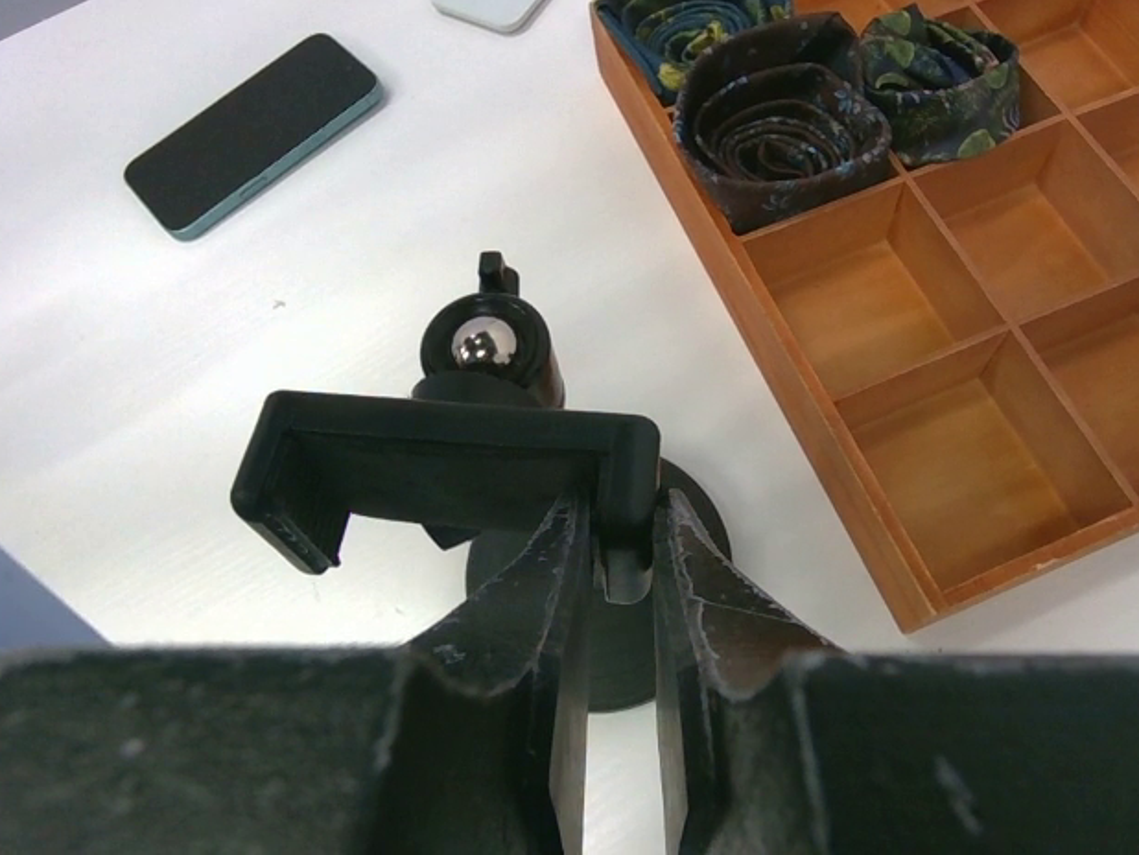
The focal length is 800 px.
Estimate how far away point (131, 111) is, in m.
0.480
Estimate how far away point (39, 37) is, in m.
0.514
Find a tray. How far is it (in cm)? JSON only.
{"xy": [1034, 389], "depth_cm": 32.2}
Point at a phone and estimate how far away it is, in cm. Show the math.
Pixel: (295, 104)
Edge pixels: (150, 209), (356, 59)
Size in pixels = √((356 - 150)² + (209 - 59)²) = 255 px
Physical size ≈ 14.4 cm
Depth = focal length · physical size / size in pixels = 800 · 14.4 / 255 = 45.2 cm
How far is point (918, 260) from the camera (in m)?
0.373
